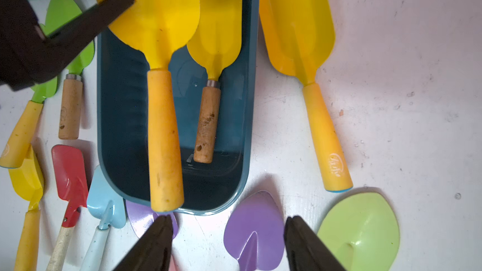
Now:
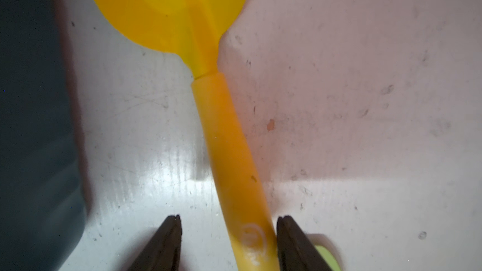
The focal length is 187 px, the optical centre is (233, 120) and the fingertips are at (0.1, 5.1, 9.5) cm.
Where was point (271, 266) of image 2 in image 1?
[347, 177]
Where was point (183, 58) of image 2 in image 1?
[298, 78]
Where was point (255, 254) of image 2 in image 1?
[337, 170]
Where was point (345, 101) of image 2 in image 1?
[385, 100]
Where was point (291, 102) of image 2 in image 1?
[353, 100]
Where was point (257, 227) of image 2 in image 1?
[338, 156]
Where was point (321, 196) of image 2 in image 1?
[375, 159]
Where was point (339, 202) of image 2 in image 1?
[388, 164]
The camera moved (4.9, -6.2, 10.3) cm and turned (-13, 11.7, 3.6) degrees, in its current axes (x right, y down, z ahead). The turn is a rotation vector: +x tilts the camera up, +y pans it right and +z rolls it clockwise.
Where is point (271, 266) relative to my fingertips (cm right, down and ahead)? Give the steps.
Match in image 1: (347, 177)
Lens distortion: small
Corrected for the turn = (347, 177) rotated by (13, -11.7, -3.6) degrees = (298, 125)
Disparity in y = 125 - 266 = -141 px
Pixels from centre = 125 - 120 = 5 px
Depth = (focal length · move down - pixels from centre · move ahead) / disparity = (187 · (-6.2) - 5 · 10.3) / (-141) = (-1159.4 - 51.5) / (-141) = -1210.9 / (-141) = 8.6 cm
Right of the camera ≈ 1.8 cm
Down from the camera ≈ 6.2 cm
From the fingertips = (right, down, depth) - fingertips = (1.8, 6.2, 8.6) - (0.1, 5.1, 9.5) = (1.7, 1.1, -0.9) cm
Would the fingertips close on that exact spot? yes
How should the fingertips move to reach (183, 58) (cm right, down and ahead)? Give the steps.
Match in image 1: (298, 78)
Lens distortion: small
Corrected for the turn = (298, 78) rotated by (13, -11.7, -3.6) degrees = (257, 30)
Disparity in x = 257 - 183 = 74 px
Pixels from centre = 257 - 233 = 24 px
Depth = (focal length · move right - pixels from centre · move ahead) / disparity = (187 · 4.9 - 24 · 10.3) / 74 = (916.3 - 247.2) / 74 = 669.1 / 74 = 9.0 cm
Right of the camera ≈ -2.4 cm
Down from the camera ≈ -2.8 cm
From the fingertips = (right, down, depth) - fingertips = (-2.4, -2.8, 9.0) - (0.1, 5.1, 9.5) = (-2.5, -7.9, -0.5) cm
Would the fingertips close on that exact spot? no
